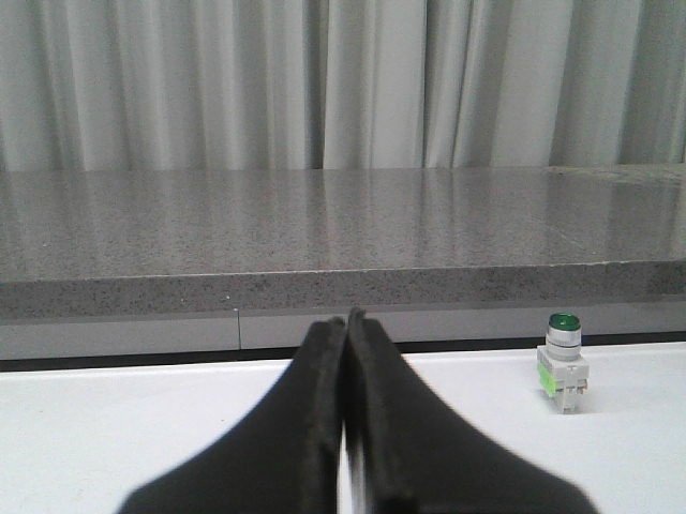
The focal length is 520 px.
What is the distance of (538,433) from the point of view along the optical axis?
16.85 inches

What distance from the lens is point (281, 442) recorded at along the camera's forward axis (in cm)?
7.0

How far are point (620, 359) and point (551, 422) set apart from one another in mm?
153

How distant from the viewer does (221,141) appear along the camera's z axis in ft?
3.69

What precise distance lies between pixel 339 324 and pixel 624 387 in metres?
0.47

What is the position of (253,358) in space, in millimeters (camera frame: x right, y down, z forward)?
(-94, 130, 548)

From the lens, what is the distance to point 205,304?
518mm

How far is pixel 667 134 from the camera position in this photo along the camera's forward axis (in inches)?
47.09

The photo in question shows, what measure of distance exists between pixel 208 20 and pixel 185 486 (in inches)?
44.09

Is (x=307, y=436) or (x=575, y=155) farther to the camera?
(x=575, y=155)

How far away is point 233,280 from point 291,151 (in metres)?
0.67

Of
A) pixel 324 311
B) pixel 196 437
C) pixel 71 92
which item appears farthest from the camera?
pixel 71 92

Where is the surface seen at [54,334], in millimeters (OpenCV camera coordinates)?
(-282, 99, 516)

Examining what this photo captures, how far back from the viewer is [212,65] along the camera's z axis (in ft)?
3.53

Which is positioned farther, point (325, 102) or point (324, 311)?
point (325, 102)

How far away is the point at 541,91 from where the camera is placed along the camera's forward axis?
114.0 centimetres

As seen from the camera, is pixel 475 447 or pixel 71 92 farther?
pixel 71 92

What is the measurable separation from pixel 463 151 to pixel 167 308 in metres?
0.82

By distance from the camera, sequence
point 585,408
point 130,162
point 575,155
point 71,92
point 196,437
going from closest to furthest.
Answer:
1. point 196,437
2. point 585,408
3. point 71,92
4. point 130,162
5. point 575,155

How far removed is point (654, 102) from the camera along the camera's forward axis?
1.18 m

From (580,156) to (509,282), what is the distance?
809 mm

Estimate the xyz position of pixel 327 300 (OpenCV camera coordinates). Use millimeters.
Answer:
(-17, 67, 526)

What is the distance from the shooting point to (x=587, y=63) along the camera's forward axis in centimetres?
115.6
